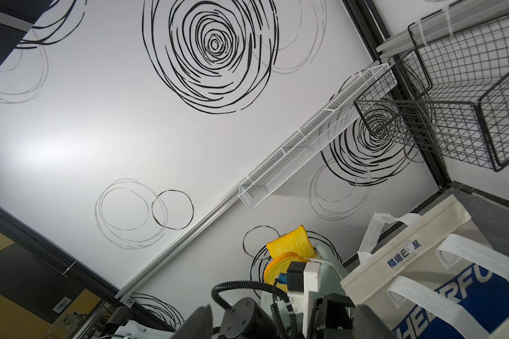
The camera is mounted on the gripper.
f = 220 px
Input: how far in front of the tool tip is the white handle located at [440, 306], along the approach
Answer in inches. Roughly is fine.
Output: 4
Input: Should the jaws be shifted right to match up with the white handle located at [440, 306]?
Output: Yes.
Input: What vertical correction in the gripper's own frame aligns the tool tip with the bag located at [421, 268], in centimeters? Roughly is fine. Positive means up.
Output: -13
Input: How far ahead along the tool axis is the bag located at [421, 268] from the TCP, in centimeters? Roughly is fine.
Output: 16
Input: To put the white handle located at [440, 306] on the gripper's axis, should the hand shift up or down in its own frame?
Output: down
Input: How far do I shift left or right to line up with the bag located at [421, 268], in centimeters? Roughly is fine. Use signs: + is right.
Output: 19
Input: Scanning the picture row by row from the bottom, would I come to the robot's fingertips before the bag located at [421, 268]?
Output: Yes.
